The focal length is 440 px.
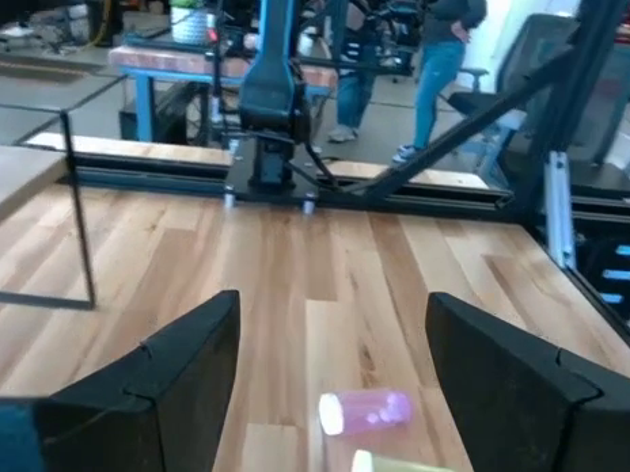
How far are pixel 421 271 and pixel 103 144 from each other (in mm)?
541

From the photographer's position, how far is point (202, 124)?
8.185ft

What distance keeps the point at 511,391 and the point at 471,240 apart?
20.79 inches

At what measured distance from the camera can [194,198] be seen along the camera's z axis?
0.587 m

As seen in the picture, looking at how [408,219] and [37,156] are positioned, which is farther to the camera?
[408,219]

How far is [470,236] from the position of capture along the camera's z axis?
0.584 meters

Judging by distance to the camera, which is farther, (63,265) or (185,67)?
(185,67)

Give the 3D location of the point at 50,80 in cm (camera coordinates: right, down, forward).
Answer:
(-237.4, -139.8, 385.0)

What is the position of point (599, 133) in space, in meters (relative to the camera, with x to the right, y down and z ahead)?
(1.403, -0.506, 2.197)

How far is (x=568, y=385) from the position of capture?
0.064 m

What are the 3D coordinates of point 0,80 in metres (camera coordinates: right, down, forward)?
(-2.758, -1.364, 3.737)

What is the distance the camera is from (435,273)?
496 mm

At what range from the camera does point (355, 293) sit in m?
0.449

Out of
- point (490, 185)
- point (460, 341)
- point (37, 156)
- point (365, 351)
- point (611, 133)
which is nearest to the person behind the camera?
point (460, 341)

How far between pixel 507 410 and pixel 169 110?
6.408 ft

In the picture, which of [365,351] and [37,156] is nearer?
[37,156]

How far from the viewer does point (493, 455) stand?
79 millimetres

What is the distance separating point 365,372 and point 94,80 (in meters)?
4.457

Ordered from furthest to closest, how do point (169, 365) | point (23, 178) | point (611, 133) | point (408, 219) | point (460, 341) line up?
point (611, 133)
point (408, 219)
point (23, 178)
point (460, 341)
point (169, 365)

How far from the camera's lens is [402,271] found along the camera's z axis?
491 mm

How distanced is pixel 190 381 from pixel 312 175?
556mm

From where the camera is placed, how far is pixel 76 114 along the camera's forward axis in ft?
10.676

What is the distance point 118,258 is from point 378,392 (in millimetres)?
298
